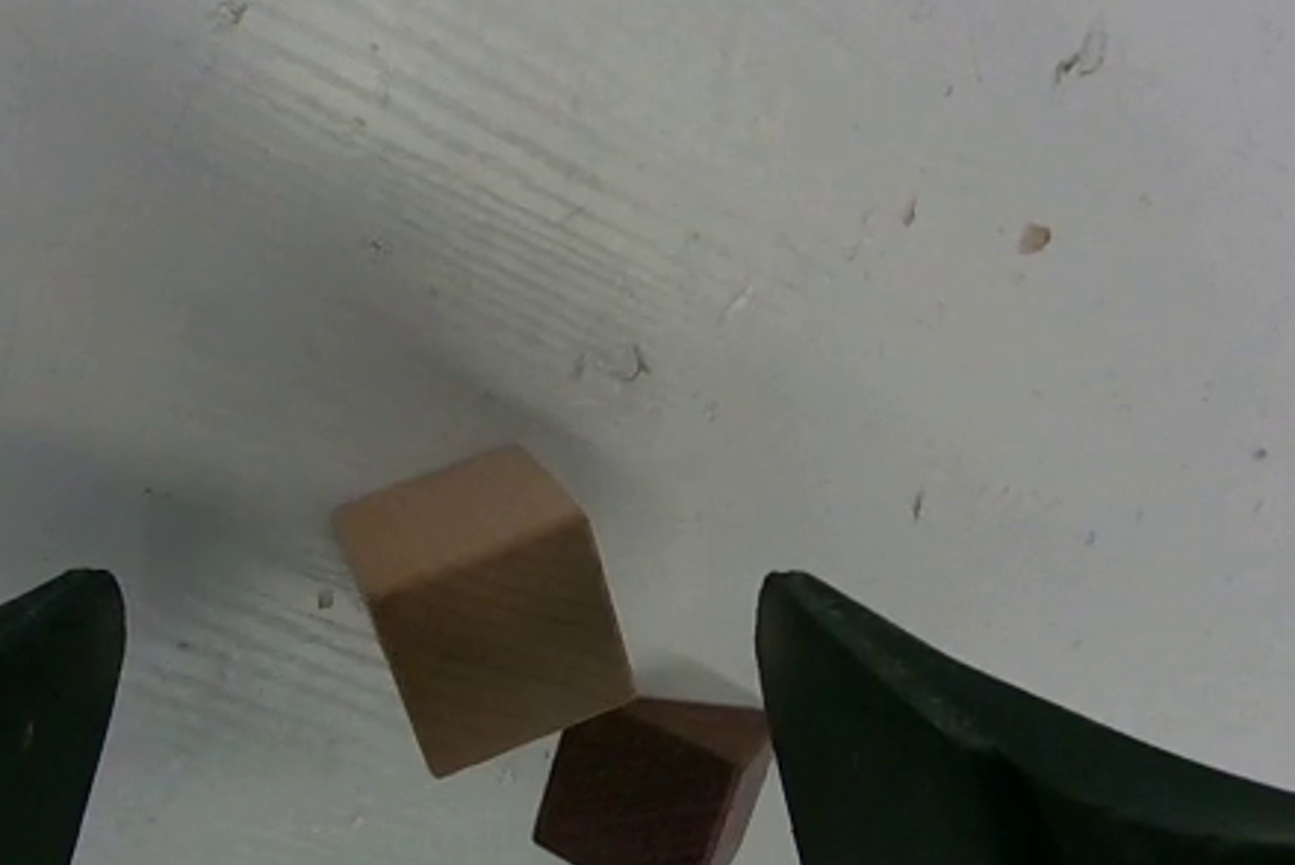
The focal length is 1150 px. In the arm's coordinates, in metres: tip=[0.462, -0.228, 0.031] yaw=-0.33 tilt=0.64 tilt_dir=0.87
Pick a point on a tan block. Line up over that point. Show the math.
Tan block: at (479, 606)
Where the gripper would land: (425, 648)
Offset right in the picture ≈ 0.008 m
Offset up in the picture ≈ 0.006 m
Picture right, in the arm's axes = (cos(yaw), sin(yaw)) = (cos(-0.33), sin(-0.33)) = (0.946, -0.324)
Picture up, in the arm's axes = (-sin(yaw), cos(yaw)) = (0.324, 0.946)
Move = offset right * picture right + offset up * picture up = 0.008 * (0.946, -0.324) + 0.006 * (0.324, 0.946) = (0.010, 0.003) m
New position = tip + move = (0.462, -0.228) + (0.010, 0.003) = (0.472, -0.225) m
Length of the move = sqrt(0.010^2 + 0.003^2) = 0.010 m
Lined up before the move (within 0.02 m)? 0.010 < 0.02, so yes
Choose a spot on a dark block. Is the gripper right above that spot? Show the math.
Dark block: at (650, 801)
Where the gripper would land: (425, 648)
Offset right in the picture ≈ 0.043 m
Offset up in the picture ≈ -0.041 m
Picture right, in the arm's axes = (cos(yaw), sin(yaw)) = (cos(-0.33), sin(-0.33)) = (0.946, -0.324)
Picture up, in the arm's axes = (-sin(yaw), cos(yaw)) = (0.324, 0.946)
Move = offset right * picture right + offset up * picture up = 0.043 * (0.946, -0.324) + (-0.041) * (0.324, 0.946) = (0.027, -0.053) m
New position = tip + move = (0.462, -0.228) + (0.027, -0.053) = (0.489, -0.281) m
Length of the move = sqrt(0.027^2 + (-0.053)^2) = 0.059 m
Lined up (within 0.02 m)? 0.059 >= 0.02, so no
